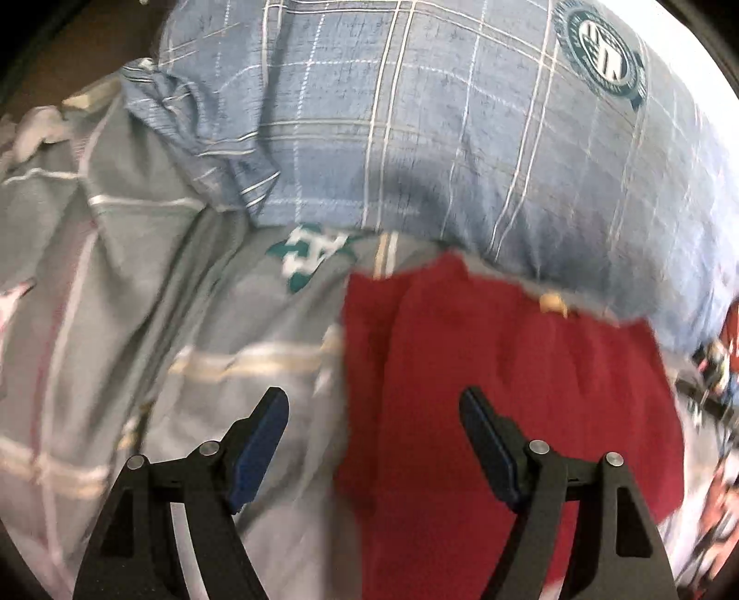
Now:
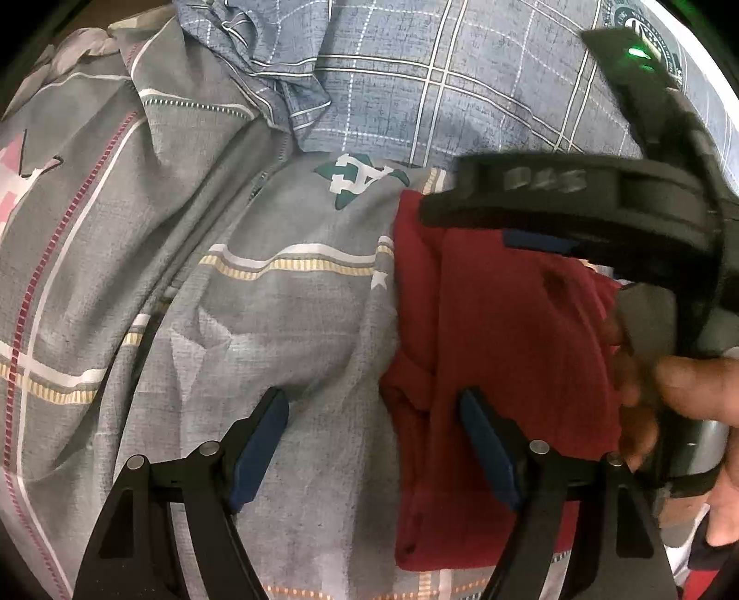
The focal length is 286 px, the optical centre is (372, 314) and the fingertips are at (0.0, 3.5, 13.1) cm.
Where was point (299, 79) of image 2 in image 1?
[243, 157]
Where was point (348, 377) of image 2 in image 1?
[305, 474]
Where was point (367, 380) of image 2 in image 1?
[323, 473]
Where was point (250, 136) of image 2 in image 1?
[202, 228]
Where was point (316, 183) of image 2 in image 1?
[269, 268]
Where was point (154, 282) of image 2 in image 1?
[134, 394]
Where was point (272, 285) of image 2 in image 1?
[235, 387]
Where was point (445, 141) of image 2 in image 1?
[396, 199]
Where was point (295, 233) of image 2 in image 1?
[253, 328]
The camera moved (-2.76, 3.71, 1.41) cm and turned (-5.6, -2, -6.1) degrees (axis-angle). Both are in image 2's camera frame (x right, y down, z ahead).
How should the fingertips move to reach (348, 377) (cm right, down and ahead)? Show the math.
Same point in image 1: (305, 474)
Lens distortion: too large to triangulate
Depth by eye ~ 12.5 cm
Right of the camera = (x - centre x) * depth / focal length = (348 - 372) * 12.5 / 286 = -1.0 cm
Down from the camera = (y - centre y) * depth / focal length = (377 - 314) * 12.5 / 286 = 2.8 cm
Offset = (right, down, depth) - fingertips = (-1.0, 2.8, 12.5) - (0.0, 3.5, 13.1) = (-1.0, -0.7, -0.6) cm
Would the fingertips close on that exact spot? yes
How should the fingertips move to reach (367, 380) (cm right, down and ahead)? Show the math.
Same point in image 1: (323, 473)
Lens distortion: too large to triangulate
Depth by eye ~ 12.8 cm
Right of the camera = (x - centre x) * depth / focal length = (367 - 372) * 12.8 / 286 = -0.2 cm
Down from the camera = (y - centre y) * depth / focal length = (380 - 314) * 12.8 / 286 = 3.0 cm
Offset = (right, down, depth) - fingertips = (-0.2, 3.0, 12.8) - (0.0, 3.5, 13.1) = (-0.2, -0.5, -0.3) cm
Would the fingertips close on that exact spot? yes
